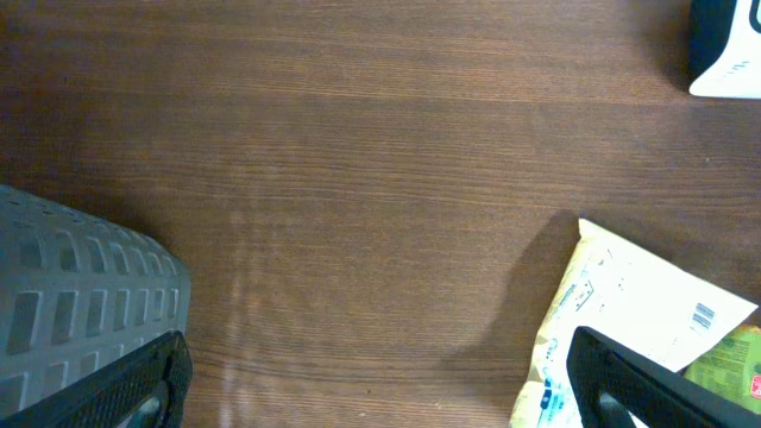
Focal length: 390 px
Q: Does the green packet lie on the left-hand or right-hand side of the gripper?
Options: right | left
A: right
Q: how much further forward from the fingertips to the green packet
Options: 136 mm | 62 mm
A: 136 mm
